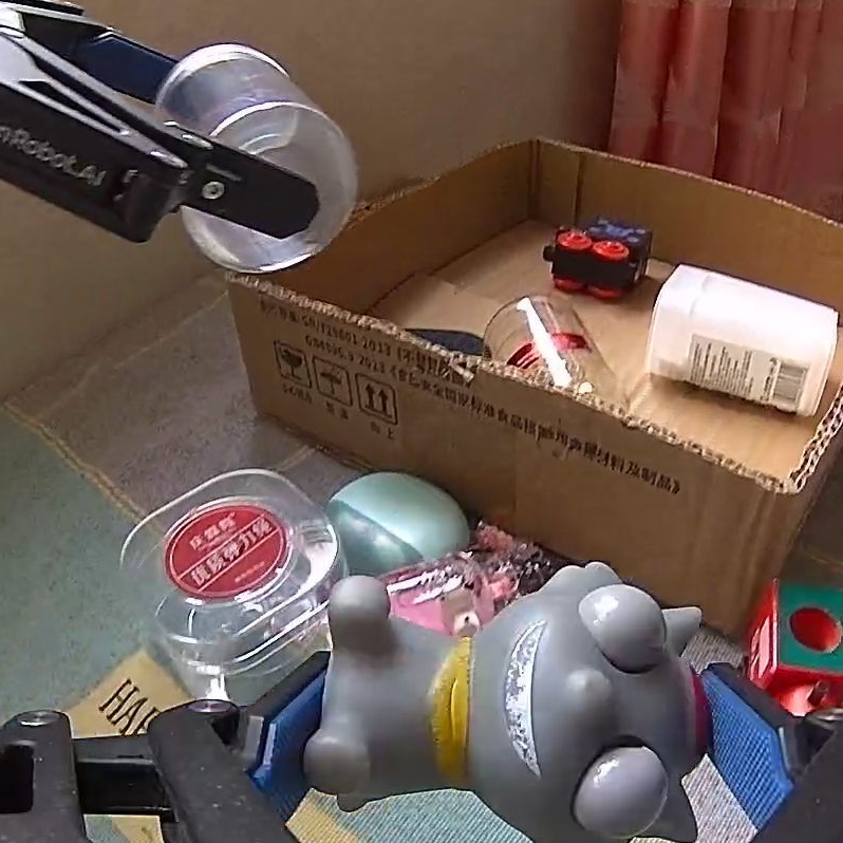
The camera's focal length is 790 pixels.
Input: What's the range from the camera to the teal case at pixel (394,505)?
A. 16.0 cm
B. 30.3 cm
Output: B
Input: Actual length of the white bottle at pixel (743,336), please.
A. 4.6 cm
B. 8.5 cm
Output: B
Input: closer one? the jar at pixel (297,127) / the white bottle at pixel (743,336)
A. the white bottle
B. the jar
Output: B
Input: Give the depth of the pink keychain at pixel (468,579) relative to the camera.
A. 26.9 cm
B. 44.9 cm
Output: A
